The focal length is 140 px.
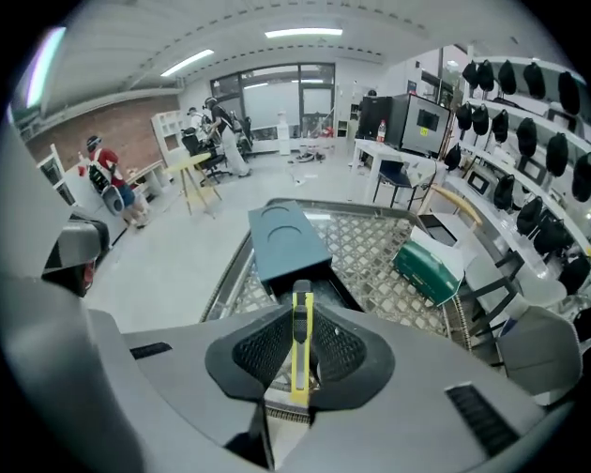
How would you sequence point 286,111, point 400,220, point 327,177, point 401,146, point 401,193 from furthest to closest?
point 286,111, point 327,177, point 401,193, point 401,146, point 400,220

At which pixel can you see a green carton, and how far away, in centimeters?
[424,271], 23.7 centimeters

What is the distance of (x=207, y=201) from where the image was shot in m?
1.984

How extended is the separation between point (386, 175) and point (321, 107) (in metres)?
3.227

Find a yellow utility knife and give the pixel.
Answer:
[300,340]

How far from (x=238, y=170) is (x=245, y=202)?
3.533 feet

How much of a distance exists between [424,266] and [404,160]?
1079 mm

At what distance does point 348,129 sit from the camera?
2.841 m

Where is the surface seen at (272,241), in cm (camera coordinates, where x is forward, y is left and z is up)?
(31.7, 5.2, -1.2)

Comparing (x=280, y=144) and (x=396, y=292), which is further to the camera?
(x=280, y=144)

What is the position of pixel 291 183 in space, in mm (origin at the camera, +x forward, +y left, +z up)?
(2203, 71, 858)

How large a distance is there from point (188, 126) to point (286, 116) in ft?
9.543

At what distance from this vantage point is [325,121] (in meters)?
3.197

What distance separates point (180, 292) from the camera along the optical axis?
98.9 centimetres

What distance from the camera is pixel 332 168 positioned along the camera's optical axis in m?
2.639

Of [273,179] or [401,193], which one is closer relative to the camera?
[401,193]

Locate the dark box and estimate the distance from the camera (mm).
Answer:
(320, 281), 303 mm

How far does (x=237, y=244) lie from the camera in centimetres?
133.3

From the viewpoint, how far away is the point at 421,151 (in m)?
0.828

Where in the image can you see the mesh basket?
[371, 243]

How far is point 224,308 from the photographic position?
0.944 ft
